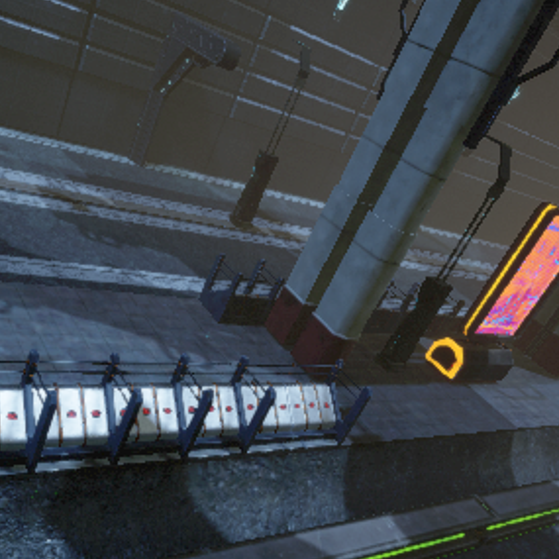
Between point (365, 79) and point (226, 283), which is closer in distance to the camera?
point (226, 283)

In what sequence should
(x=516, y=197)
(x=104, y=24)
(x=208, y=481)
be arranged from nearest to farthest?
1. (x=208, y=481)
2. (x=104, y=24)
3. (x=516, y=197)

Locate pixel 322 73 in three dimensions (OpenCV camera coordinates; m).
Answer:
(1.48, -7.71, 25.40)

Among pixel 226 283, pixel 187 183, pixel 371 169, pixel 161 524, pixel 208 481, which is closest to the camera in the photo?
pixel 161 524

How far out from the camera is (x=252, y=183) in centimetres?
2018

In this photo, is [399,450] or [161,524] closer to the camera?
[161,524]

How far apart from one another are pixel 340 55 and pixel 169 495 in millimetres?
20368

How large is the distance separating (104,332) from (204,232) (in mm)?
7829

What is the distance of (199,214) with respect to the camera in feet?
66.7

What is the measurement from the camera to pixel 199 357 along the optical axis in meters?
12.3

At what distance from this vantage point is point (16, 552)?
746cm

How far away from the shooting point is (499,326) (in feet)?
76.8

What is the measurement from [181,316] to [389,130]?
5.61m

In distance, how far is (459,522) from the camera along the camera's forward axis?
1179 centimetres

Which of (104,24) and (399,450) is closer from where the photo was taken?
(399,450)

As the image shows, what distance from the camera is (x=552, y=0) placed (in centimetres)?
1088

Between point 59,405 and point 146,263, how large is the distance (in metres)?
7.20

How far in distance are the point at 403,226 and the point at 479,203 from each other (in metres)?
25.2

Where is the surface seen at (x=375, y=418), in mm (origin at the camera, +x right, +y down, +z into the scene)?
(1961, 2989, 13218)

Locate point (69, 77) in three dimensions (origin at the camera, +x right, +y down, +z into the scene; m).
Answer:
(-6.77, -6.31, 20.21)

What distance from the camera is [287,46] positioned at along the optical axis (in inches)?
941

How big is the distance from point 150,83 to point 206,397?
15.5 m

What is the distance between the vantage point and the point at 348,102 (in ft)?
88.2
